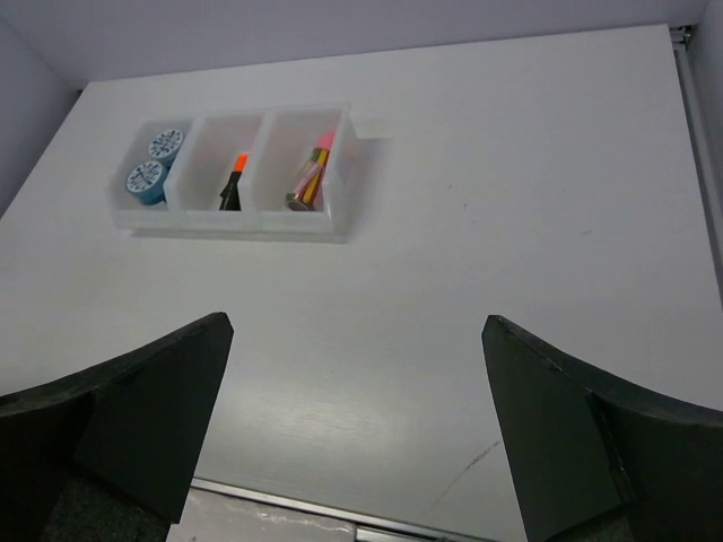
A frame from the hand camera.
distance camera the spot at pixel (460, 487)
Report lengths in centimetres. The camera is 42 centimetres from the spot at pixel (460, 487).
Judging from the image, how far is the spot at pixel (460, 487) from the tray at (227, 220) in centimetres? ~44 centimetres
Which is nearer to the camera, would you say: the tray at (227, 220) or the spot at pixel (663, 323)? That would be the spot at pixel (663, 323).
